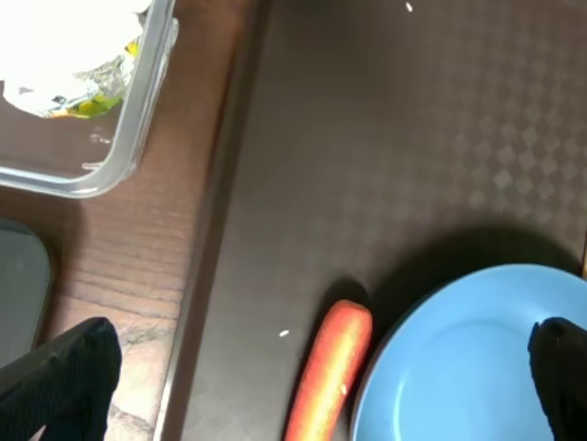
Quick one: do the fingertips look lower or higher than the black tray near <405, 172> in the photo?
In the photo, the fingertips appear lower than the black tray near <405, 172>.

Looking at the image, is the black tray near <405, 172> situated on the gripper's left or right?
Right, no doubt.

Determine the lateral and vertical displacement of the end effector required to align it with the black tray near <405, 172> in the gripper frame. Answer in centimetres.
It's 5.1 centimetres to the right and 6.7 centimetres down in the gripper's frame.

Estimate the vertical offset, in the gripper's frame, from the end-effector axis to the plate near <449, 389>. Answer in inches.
In the gripper frame, the vertical correction needed to align with the plate near <449, 389> is 7.5 inches down.

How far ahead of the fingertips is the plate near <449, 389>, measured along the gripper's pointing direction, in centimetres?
It's 14.8 centimetres.

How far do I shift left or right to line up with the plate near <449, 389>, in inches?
Close to 3.1 inches to the right.

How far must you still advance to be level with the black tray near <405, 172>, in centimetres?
Estimated 21.7 centimetres.

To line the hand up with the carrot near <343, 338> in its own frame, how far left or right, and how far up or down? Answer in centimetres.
The alignment correction needed for the carrot near <343, 338> in the tool frame is 0.9 centimetres to the right and 13.3 centimetres down.

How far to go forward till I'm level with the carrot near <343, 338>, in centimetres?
That'd be 13.5 centimetres.

